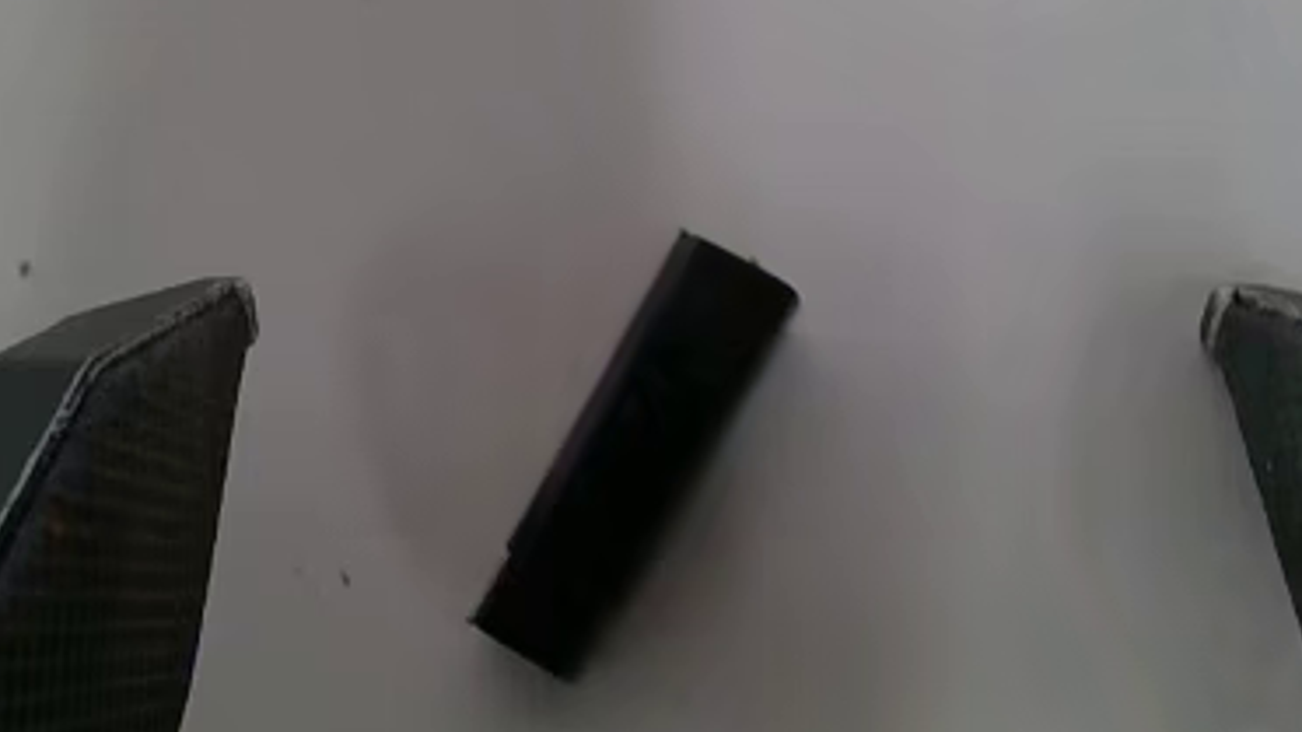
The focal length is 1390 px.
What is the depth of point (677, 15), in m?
0.118
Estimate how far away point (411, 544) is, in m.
0.107
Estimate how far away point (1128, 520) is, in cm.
10.5
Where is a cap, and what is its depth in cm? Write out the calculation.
Location: (635, 457)
Edge pixels: (521, 658), (742, 260)
Apparent size = √((742 − 521)² + (658 − 260)²) = 455 px
True size ≈ 3.5 cm
Distance from the camera = focal length × true size / apparent size = 1390 × 3.5 / 455 = 10.7 cm
